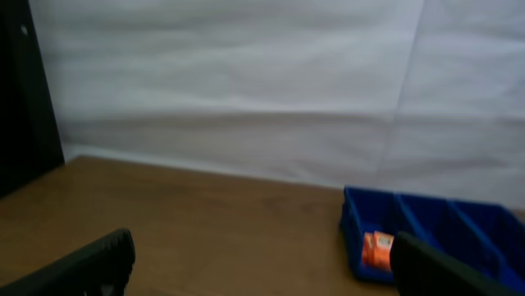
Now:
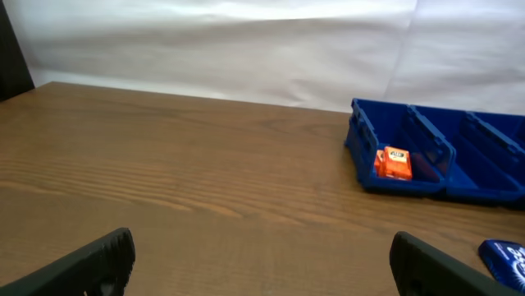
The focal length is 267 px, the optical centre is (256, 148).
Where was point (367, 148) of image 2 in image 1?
[355, 239]
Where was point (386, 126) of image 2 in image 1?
[376, 210]
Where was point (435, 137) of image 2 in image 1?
[414, 231]
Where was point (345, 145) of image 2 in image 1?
[340, 228]
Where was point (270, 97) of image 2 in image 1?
[272, 173]
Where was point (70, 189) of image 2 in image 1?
hidden
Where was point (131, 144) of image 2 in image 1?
[148, 225]
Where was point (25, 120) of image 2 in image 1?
[56, 198]
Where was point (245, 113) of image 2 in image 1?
[249, 190]
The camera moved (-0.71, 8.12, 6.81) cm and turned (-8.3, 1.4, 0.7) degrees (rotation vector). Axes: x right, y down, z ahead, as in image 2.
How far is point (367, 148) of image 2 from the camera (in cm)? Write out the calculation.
Same point in image 1: (355, 239)
Lens distortion: small
Corrected for the turn = (355, 239) rotated by (8.3, -1.4, -0.7) degrees = (345, 196)
Parallax in y = 196 - 148 = 48 px
Pixels from centre = 196 - 148 = 48 px
Depth = (focal length * move down - pixels from centre * move ahead) / parallax = (267 * 8.12 - 48 * 6.81) / 48 = (2168.04 - 326.88) / 48 = 1841.16 / 48 = 38.4 cm
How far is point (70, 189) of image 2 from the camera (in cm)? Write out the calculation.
Same point in image 1: hidden, so can't triangulate
Depth ~ 34.2 cm
